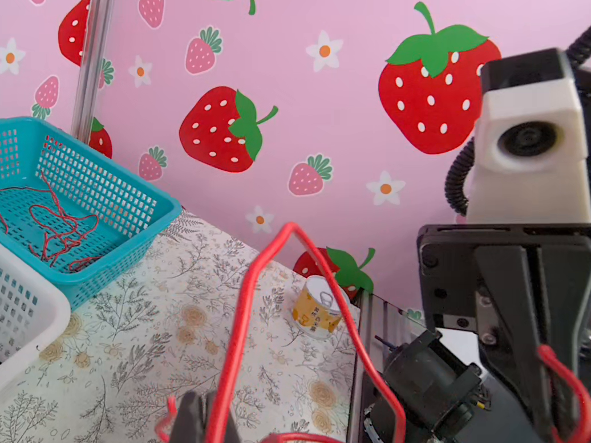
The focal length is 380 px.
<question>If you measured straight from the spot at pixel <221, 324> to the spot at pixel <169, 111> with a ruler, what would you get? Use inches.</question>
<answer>17.8 in</answer>
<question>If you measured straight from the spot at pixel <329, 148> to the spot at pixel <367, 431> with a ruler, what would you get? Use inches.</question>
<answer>17.0 in</answer>
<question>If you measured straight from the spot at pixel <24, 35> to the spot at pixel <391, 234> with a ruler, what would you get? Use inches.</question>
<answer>30.2 in</answer>
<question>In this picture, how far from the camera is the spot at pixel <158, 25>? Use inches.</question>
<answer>28.4 in</answer>
